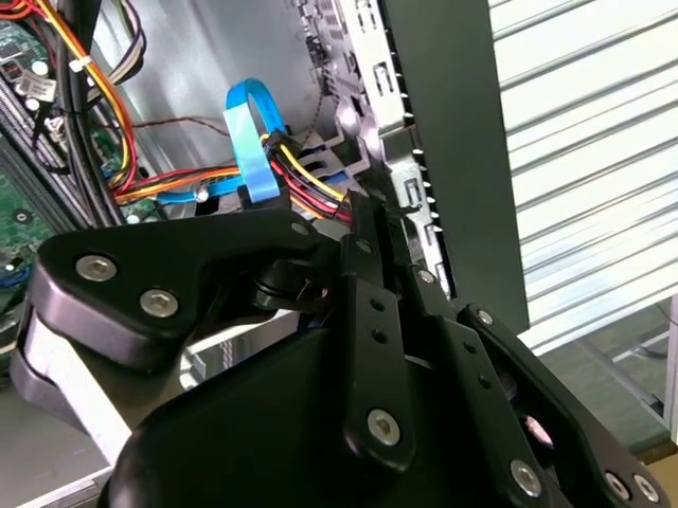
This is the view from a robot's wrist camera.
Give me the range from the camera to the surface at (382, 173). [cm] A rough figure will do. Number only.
18

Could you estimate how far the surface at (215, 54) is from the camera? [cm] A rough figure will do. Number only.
28

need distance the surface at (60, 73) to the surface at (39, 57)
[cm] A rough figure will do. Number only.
7

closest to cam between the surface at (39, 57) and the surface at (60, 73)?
surface at (60, 73)

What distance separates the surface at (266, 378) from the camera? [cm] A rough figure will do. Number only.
7

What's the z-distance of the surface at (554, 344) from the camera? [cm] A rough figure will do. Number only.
50

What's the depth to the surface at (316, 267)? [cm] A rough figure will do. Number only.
11

